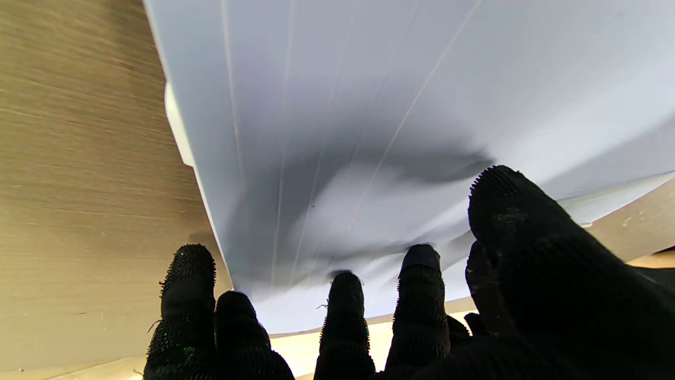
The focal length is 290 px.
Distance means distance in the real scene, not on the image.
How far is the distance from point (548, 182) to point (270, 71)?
5.00 inches

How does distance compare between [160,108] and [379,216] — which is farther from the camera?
[379,216]

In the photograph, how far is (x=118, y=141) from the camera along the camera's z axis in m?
0.09

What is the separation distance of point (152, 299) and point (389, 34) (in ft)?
0.73

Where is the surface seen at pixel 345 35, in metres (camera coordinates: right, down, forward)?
(0.003, -0.033, 0.062)

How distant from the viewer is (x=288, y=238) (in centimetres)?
12.2

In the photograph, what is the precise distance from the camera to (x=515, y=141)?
99mm

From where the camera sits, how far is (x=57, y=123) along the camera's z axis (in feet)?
0.26

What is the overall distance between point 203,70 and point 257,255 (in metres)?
0.09

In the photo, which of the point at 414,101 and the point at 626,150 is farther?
the point at 626,150

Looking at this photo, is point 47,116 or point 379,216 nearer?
point 47,116

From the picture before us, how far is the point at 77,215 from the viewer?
0.365 ft

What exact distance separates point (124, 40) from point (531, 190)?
0.10 metres

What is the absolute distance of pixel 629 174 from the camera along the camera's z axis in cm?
14.2

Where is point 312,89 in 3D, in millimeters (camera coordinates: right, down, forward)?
(-5, -25, 71)

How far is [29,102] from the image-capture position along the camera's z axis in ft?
0.23

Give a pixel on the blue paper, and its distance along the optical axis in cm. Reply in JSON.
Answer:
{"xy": [369, 79], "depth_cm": 7.1}

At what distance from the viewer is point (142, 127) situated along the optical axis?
8.5 centimetres
